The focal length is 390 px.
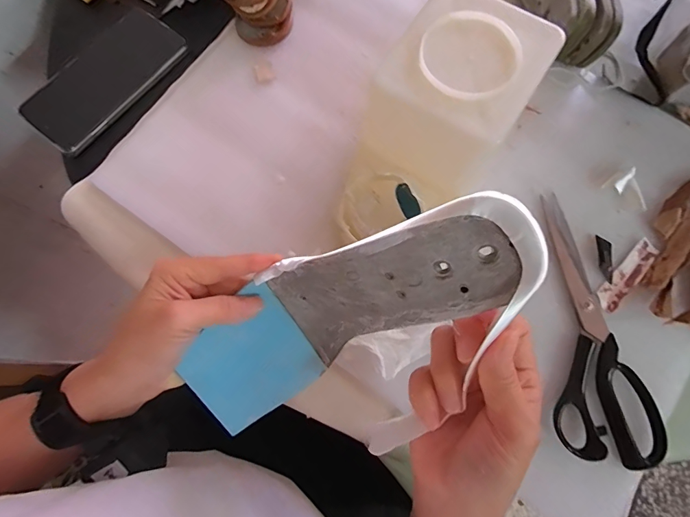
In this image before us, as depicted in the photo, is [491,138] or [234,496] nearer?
[491,138]

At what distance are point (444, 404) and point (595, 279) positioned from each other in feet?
0.68

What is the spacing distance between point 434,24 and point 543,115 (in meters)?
0.17

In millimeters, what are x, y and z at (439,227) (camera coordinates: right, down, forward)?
(43, -14, 177)

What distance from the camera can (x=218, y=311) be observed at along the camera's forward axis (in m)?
0.26

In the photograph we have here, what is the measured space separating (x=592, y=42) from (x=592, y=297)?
0.24 meters

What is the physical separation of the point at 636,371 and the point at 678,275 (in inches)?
3.64

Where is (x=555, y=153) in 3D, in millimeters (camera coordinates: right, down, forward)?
(196, -98, 366)

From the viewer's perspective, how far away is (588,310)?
1.057ft

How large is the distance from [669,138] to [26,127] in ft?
2.44

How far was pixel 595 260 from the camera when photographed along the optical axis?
337 millimetres

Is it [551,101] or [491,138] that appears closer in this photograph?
[491,138]

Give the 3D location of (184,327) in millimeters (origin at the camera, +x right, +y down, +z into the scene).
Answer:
(-100, 43, 245)

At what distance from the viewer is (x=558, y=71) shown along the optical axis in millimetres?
386

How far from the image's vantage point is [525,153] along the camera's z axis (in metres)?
0.37

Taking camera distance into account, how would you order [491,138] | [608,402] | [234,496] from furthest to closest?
[608,402]
[234,496]
[491,138]

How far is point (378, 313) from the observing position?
0.733 feet

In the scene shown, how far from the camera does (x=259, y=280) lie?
270mm

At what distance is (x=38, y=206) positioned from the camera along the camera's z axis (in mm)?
600

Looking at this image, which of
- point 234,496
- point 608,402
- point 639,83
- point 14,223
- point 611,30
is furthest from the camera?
point 14,223

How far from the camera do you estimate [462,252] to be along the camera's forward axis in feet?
0.59

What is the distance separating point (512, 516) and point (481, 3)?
1.06 meters

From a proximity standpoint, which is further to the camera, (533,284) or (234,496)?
(234,496)
